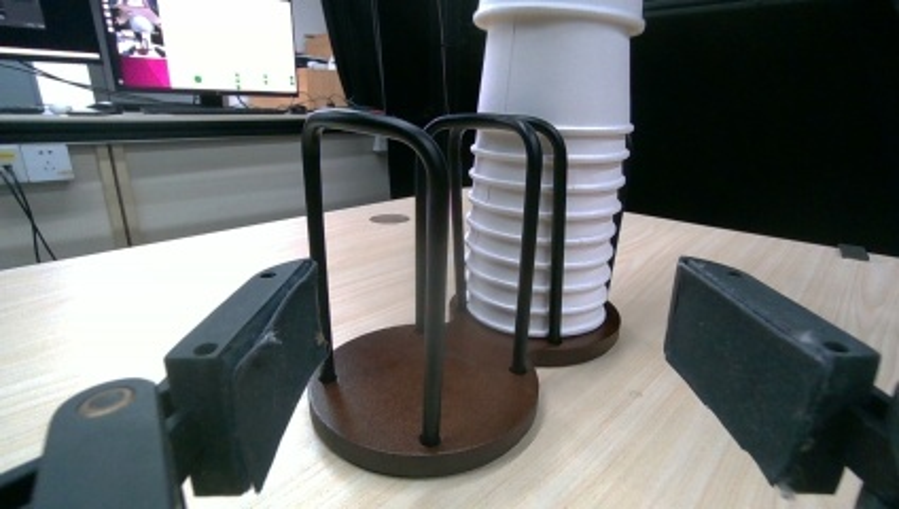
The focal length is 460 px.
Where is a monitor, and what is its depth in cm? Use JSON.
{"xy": [206, 47], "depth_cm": 126.2}
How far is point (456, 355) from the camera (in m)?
0.238
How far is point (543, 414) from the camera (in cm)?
21.2
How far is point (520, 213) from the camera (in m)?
0.236
